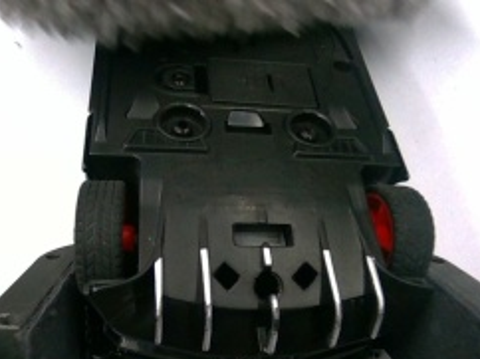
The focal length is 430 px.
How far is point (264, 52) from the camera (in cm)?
10.4
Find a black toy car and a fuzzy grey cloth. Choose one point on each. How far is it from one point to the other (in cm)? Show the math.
Black toy car: pixel (244, 223), depth ≈ 7.8 cm
Fuzzy grey cloth: pixel (120, 20), depth ≈ 9.7 cm
Gap in the image plane ≈ 5.3 cm
Depth gap = 9.7 - 7.8 = 1.9 cm
Straight-line distance = sqrt(gap in the image plane^2 + depth gap^2) = sqrt(5.3^2 + 1.9^2) = 5.6 cm
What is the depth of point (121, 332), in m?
0.075
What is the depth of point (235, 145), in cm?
8.7
